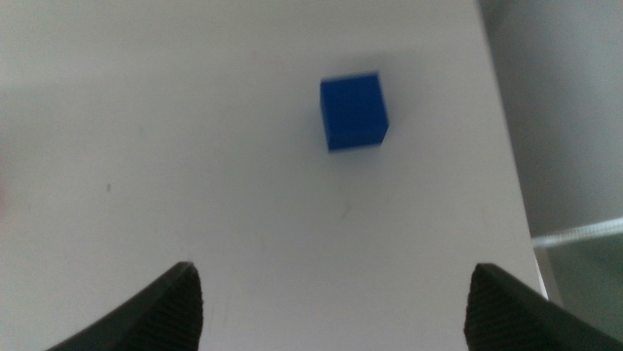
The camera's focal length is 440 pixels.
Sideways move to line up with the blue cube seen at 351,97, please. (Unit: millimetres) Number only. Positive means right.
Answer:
+27
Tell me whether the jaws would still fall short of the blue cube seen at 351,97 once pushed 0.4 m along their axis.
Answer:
No.
